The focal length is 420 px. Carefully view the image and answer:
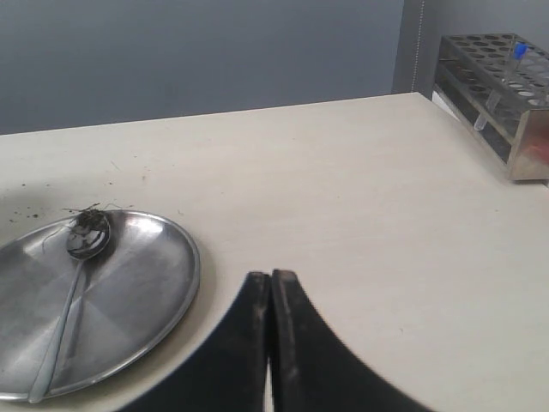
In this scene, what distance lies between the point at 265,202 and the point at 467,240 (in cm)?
21.0

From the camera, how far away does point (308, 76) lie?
99.0cm

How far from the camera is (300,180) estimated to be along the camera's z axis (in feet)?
1.671

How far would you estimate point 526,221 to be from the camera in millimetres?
433

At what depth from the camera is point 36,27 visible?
817 mm

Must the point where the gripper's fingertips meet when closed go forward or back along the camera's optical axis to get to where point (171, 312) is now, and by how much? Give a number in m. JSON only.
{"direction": "forward", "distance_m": 0.221}

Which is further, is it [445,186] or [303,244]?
[445,186]

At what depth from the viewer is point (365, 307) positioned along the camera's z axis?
349mm

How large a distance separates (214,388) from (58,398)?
0.955 feet

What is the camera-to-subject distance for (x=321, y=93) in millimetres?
1020

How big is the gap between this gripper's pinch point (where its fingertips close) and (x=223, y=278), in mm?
269

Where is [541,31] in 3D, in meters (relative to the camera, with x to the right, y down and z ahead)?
(0.438, -0.259, 0.696)

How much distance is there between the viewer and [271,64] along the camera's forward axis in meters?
0.956

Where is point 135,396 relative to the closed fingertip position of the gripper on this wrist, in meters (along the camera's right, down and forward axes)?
(-0.094, 0.111, 0.173)

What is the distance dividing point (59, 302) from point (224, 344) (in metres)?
0.335

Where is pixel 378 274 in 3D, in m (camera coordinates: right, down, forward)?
(0.094, 0.075, 0.379)

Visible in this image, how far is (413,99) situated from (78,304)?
57.5 centimetres

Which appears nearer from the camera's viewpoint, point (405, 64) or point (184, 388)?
point (184, 388)

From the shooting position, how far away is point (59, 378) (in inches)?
11.77

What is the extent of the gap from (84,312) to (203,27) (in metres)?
0.690

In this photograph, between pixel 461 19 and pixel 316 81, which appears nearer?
pixel 461 19

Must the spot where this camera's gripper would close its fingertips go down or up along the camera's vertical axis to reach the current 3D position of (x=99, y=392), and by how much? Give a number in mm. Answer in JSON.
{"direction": "down", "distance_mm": 109}

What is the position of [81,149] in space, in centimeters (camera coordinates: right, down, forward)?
(-26.6, -5.6, 59.3)

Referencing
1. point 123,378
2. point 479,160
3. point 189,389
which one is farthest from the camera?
point 479,160

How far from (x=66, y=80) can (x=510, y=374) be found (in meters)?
0.900

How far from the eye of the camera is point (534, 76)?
1.695 feet

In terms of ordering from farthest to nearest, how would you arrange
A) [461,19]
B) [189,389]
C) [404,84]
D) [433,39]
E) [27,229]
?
[404,84]
[433,39]
[461,19]
[27,229]
[189,389]
